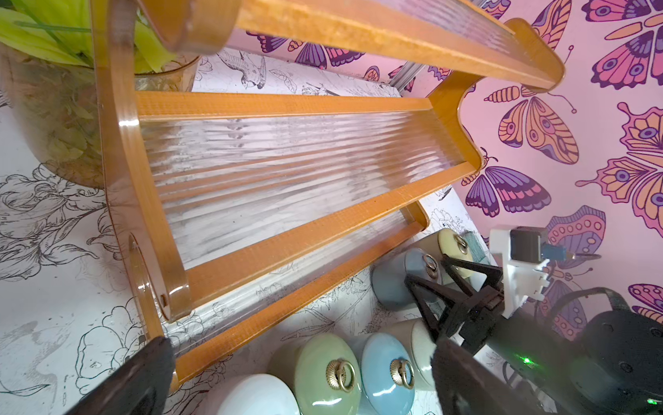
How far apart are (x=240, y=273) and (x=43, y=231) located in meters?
0.22

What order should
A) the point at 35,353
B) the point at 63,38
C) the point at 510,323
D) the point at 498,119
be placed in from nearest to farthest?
the point at 63,38
the point at 35,353
the point at 510,323
the point at 498,119

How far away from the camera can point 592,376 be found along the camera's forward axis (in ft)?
0.82

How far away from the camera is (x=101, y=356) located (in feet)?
0.72

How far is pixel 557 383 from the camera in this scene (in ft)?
0.95

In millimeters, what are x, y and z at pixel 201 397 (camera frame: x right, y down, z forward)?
(-127, 172, 253)

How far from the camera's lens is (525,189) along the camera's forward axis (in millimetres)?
679

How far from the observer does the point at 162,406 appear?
0.273 ft

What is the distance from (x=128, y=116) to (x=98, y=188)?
201 millimetres

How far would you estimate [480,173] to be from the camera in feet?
2.43

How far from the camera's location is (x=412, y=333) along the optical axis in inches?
13.06

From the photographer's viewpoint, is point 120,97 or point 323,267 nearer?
point 120,97

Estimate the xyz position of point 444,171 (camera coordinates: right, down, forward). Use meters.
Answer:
(0.159, -0.048, 0.403)

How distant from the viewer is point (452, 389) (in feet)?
0.31

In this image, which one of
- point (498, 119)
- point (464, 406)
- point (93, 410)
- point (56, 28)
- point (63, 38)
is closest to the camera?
point (93, 410)

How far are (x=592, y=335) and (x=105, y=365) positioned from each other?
424 millimetres

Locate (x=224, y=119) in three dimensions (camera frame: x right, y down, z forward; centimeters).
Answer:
(-8.9, -6.8, 21.1)

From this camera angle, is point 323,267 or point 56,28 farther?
point 323,267

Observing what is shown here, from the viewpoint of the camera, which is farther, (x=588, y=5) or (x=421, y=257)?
(x=588, y=5)

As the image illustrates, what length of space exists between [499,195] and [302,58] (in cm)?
57.7

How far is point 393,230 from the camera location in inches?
20.65

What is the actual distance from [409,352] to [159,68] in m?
0.35

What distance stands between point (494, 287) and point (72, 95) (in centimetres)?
50.2
